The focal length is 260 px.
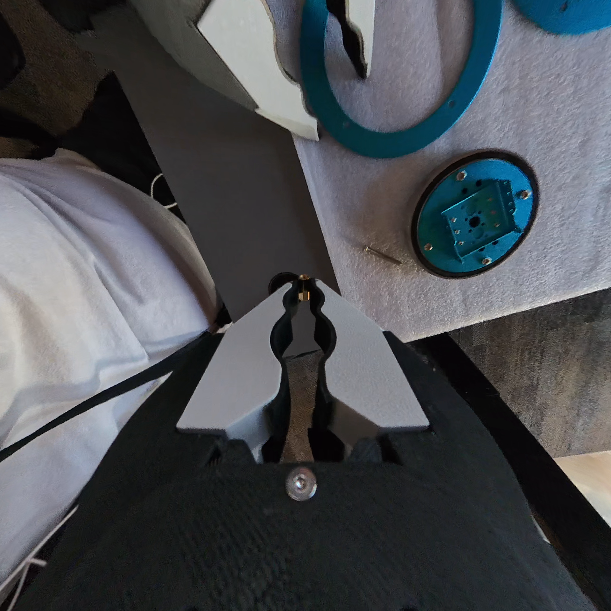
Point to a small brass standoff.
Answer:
[302, 287]

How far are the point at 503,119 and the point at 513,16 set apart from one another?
0.05 metres

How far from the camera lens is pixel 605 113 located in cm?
17.6

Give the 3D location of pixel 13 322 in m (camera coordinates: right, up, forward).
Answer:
(-0.181, -0.011, 0.160)

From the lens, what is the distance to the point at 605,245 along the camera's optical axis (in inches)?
8.61

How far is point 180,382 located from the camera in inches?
3.00

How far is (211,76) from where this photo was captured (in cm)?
10.9

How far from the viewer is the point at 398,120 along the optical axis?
17.8cm

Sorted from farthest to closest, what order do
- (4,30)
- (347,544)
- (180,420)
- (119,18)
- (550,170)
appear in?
(4,30), (550,170), (119,18), (180,420), (347,544)

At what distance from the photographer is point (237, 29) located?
10.2 centimetres

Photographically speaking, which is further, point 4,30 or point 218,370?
point 4,30

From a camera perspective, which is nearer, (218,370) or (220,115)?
(218,370)

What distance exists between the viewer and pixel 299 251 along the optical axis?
0.23 m

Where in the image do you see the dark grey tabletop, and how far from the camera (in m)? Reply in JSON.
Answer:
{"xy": [231, 198], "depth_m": 0.204}

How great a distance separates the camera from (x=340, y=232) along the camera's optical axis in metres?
0.21

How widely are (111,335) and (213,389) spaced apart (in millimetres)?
181

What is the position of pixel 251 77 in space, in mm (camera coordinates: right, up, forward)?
(-25, 105, 118)

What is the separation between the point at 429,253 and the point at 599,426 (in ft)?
6.62

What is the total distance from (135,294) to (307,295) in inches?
6.34
